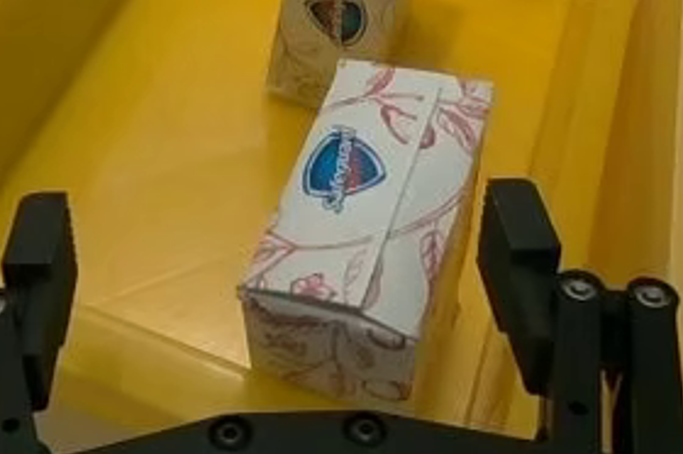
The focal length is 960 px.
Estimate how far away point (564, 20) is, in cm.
36.0
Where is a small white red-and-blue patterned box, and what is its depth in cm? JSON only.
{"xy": [354, 267], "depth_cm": 17.5}
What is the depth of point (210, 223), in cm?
30.4
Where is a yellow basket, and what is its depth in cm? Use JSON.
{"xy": [89, 69], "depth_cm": 34.2}
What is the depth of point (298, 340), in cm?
18.2
